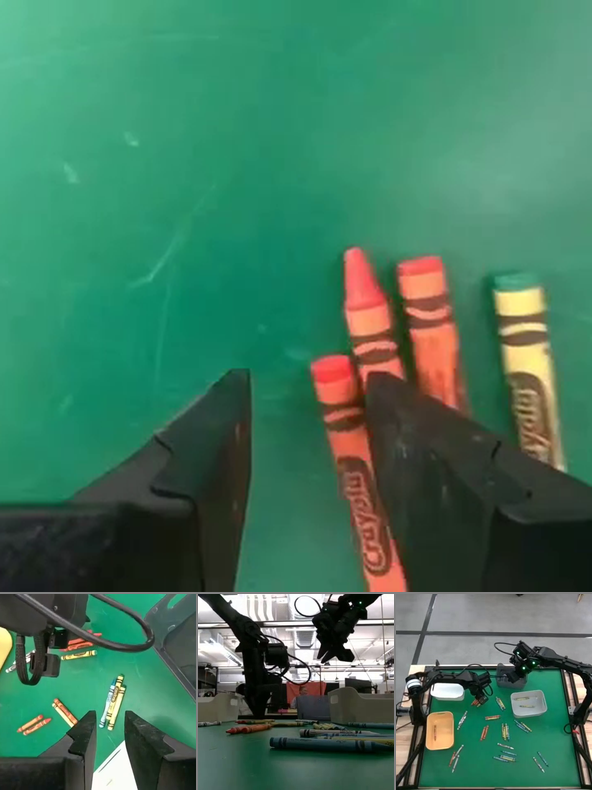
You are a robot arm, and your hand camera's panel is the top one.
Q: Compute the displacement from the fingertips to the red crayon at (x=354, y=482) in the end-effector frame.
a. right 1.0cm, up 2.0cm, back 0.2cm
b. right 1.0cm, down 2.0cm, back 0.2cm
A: b.
